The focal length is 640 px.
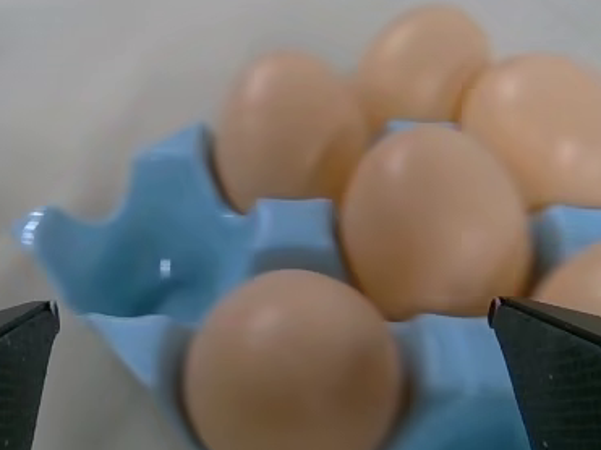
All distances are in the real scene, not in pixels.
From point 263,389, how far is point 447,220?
0.05 meters

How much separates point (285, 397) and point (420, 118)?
3.69 inches

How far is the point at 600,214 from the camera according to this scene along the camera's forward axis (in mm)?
145

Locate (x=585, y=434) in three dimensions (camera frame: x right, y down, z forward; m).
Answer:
(0.034, 0.025, 0.077)

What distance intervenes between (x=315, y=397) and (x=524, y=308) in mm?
35

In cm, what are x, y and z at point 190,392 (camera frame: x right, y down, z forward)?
(-2.0, 3.0, 11.3)

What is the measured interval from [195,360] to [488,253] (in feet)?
0.20

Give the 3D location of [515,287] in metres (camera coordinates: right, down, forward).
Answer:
(0.041, 0.012, 0.126)

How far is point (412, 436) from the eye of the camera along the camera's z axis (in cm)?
10.8

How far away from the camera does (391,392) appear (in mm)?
108

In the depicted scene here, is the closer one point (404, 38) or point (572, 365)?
point (572, 365)

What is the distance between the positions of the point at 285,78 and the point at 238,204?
0.03 metres

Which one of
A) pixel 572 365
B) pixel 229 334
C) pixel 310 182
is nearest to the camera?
pixel 572 365

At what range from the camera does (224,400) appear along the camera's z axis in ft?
0.34

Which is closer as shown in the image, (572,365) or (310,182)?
(572,365)

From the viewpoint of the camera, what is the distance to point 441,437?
0.350 ft

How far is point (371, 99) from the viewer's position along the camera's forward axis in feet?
0.58

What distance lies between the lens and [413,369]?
11.1cm

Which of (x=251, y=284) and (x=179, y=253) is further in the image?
(x=179, y=253)

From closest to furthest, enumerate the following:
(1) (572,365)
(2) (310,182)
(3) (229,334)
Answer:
1. (1) (572,365)
2. (3) (229,334)
3. (2) (310,182)

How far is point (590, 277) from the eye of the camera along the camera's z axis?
12.0cm

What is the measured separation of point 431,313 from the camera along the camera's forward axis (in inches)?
4.85
